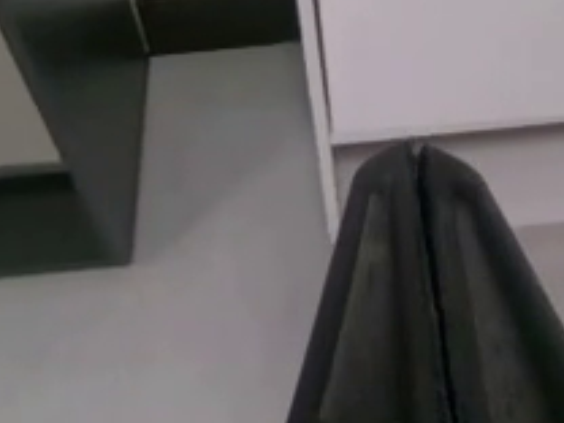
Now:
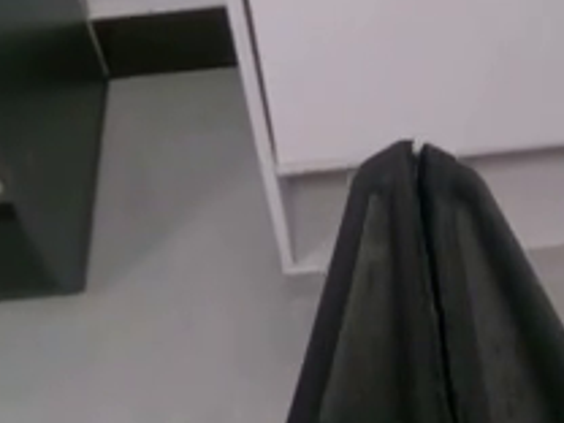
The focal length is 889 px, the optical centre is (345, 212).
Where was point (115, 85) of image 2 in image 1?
[156, 62]
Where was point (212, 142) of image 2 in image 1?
[254, 118]
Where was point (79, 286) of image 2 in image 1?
[127, 257]
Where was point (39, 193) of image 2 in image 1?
[92, 165]
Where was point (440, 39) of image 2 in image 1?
[497, 10]
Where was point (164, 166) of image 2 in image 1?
[206, 141]
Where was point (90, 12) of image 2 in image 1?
out of view
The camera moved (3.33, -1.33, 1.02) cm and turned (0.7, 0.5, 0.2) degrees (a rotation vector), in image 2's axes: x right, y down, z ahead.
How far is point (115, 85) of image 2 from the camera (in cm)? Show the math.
Match in image 1: (156, 62)
Lens distortion: small
With the camera's turn undone = (156, 62) rotated by (-0.7, -0.5, -0.2) degrees = (148, 74)
Parallax in x = 148 - 115 = 33 px
Pixels from centre = 148 - 345 = -197 px
Depth = (focal length * move right - pixels from centre * move ahead) / parallax = (889 * 3.33 - (-197) * 1.02) / 33 = (2960.37 - (-200.94)) / 33 = 3161.31 / 33 = 95.8 cm
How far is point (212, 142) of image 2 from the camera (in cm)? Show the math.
Match in image 1: (254, 118)
Lens distortion: small
With the camera's turn undone = (254, 118) rotated by (-0.7, -0.5, -0.2) degrees = (246, 129)
Parallax in x = 246 - 212 = 34 px
Pixels from centre = 246 - 345 = -99 px
Depth = (focal length * move right - pixels from centre * move ahead) / parallax = (889 * 3.33 - (-99) * 1.02) / 34 = (2960.37 - (-100.98)) / 34 = 3061.35 / 34 = 90.0 cm
